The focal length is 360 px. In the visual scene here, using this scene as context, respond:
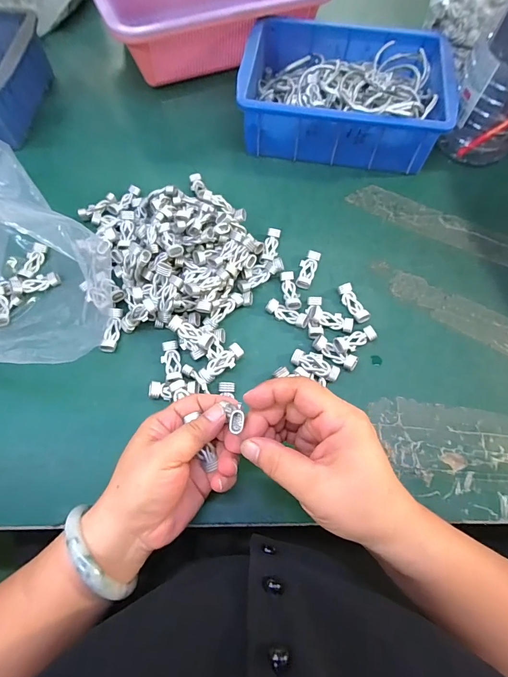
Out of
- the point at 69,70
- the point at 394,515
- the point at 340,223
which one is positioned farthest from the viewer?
the point at 69,70

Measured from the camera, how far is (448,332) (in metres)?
0.368

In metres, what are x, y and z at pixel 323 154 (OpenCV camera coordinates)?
(0.086, -0.226, 0.441)

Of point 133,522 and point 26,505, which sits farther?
point 26,505

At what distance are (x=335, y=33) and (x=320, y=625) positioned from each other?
0.611 m

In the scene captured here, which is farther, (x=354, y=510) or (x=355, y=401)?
(x=355, y=401)

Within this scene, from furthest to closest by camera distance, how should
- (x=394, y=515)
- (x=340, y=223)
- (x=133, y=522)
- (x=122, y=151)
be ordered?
(x=122, y=151), (x=340, y=223), (x=133, y=522), (x=394, y=515)

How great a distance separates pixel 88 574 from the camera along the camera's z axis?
219 mm

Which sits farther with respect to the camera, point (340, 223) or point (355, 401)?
point (340, 223)

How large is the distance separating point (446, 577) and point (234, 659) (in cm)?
12.7

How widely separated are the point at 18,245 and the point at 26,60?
0.253m

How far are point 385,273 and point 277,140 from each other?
0.681 ft

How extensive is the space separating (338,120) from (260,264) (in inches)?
7.34

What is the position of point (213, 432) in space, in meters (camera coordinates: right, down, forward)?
(-0.029, 0.067, 0.257)

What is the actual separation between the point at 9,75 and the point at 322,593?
59.2cm

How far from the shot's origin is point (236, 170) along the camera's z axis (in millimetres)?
455

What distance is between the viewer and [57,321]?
1.113ft

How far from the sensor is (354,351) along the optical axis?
35.2 centimetres

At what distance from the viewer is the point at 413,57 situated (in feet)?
1.510

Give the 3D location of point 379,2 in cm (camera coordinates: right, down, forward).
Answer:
(21.6, -57.8, 61.9)

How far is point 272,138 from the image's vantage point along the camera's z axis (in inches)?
17.03

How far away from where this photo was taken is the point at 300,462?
0.716 ft

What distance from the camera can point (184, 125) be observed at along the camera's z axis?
0.489 meters
